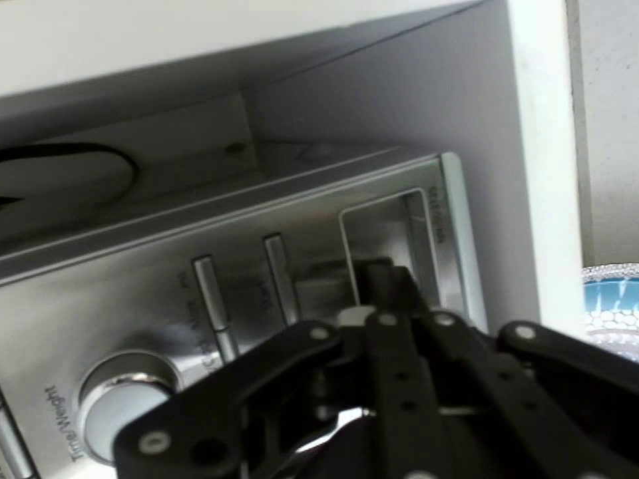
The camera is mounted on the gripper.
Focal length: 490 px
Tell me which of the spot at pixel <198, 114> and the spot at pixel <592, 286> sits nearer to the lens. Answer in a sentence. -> The spot at pixel <198, 114> is the nearer one.
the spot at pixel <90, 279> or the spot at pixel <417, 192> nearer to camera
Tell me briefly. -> Looks like the spot at pixel <90, 279>.
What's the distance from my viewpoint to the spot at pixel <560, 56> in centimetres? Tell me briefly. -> 14.6 cm from the camera.
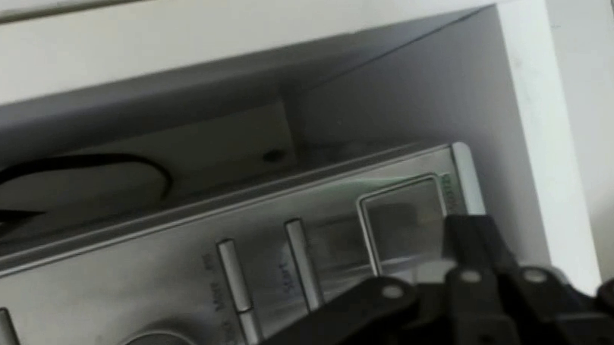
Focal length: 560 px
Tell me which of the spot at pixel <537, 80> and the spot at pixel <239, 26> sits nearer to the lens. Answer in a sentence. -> The spot at pixel <239, 26> is the nearer one.
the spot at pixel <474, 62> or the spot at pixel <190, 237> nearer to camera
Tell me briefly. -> Looks like the spot at pixel <190, 237>.
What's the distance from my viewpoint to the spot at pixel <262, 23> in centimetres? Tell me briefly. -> 14.7 cm from the camera.
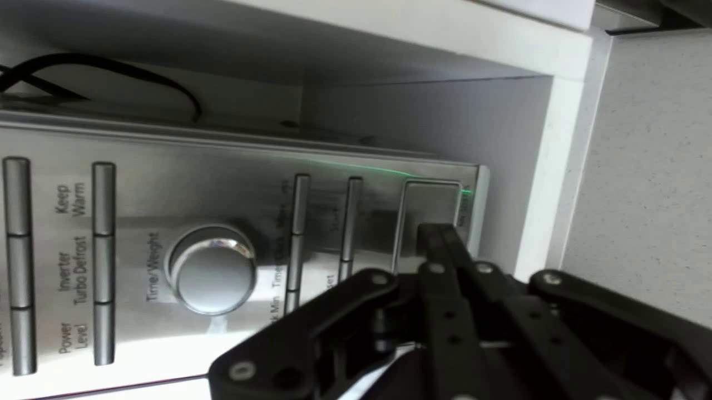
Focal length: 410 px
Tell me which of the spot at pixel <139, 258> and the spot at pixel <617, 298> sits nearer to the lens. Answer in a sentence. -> The spot at pixel <617, 298> is the nearer one.
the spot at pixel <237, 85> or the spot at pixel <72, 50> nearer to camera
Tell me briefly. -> Looks like the spot at pixel <72, 50>.
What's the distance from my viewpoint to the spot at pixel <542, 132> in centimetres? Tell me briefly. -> 17.7 cm from the camera.
